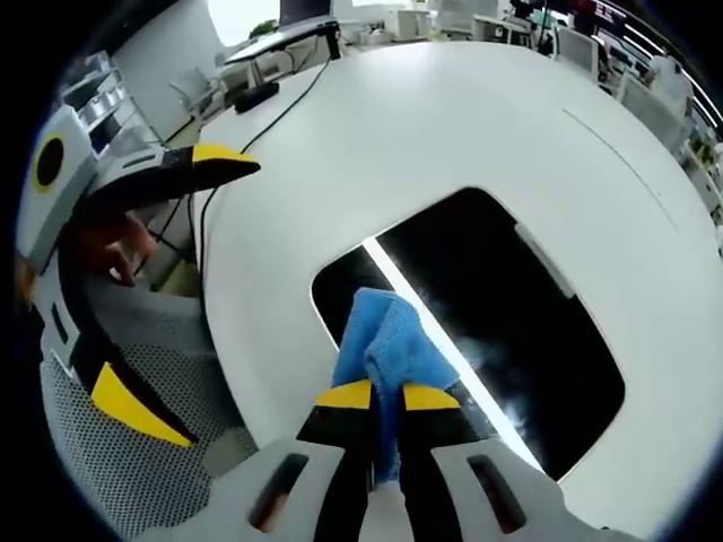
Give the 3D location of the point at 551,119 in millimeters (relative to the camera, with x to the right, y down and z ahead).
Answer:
(267, -237, 227)

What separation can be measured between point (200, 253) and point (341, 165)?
0.554 ft

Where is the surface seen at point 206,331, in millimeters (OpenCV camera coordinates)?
(-147, 49, 165)

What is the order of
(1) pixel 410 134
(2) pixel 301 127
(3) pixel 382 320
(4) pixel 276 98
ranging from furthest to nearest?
1. (4) pixel 276 98
2. (2) pixel 301 127
3. (1) pixel 410 134
4. (3) pixel 382 320

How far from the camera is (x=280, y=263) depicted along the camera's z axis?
17.7 cm

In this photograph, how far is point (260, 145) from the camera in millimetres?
258

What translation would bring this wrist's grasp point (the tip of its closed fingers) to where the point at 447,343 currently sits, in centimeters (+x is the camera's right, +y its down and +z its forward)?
(3.2, -1.4, 0.8)

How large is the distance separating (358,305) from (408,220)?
7.8cm

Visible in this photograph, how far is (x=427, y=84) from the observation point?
278mm

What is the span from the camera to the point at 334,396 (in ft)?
0.283

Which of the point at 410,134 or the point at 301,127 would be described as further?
the point at 301,127

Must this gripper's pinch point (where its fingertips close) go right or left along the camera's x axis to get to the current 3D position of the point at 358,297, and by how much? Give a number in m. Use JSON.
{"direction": "left", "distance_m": 0.021}

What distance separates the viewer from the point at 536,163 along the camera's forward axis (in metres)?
0.190

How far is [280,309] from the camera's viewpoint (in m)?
0.162

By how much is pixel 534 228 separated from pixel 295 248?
0.194 m

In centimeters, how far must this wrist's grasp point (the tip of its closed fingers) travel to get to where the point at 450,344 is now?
3.7

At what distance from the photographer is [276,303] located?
16.4cm

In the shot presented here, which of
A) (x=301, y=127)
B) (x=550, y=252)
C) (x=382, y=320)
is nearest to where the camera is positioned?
(x=382, y=320)

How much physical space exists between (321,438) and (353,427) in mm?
12

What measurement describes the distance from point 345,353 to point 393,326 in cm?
3.3

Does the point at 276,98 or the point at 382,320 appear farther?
the point at 276,98

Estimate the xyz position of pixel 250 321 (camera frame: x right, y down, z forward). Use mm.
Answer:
(-95, 35, 161)

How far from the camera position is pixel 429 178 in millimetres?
191

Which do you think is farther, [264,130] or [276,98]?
[276,98]

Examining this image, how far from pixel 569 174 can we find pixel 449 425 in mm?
276

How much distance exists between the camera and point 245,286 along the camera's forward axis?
6.84 inches

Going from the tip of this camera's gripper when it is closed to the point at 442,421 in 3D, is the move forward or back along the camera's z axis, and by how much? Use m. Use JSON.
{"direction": "back", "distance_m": 0.058}
